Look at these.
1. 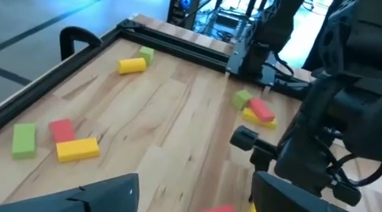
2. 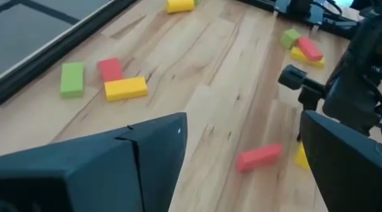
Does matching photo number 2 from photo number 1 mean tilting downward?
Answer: Yes
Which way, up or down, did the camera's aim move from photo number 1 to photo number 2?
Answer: Down
